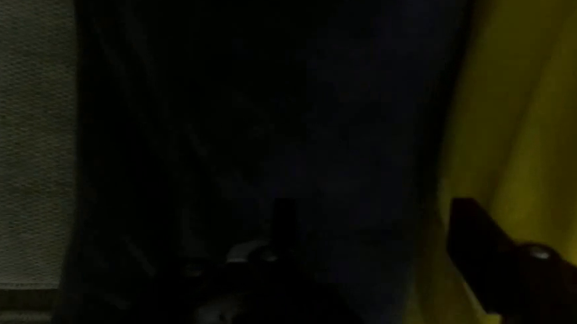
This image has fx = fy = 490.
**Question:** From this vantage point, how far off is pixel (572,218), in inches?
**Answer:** 6.5 inches

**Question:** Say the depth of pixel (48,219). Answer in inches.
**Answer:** 12.1 inches

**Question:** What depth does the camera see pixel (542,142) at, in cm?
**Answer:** 17.8 centimetres

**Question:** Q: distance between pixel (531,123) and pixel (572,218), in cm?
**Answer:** 3.7 centimetres

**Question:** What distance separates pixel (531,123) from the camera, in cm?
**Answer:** 18.1 centimetres

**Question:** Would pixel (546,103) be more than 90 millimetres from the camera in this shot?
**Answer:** yes

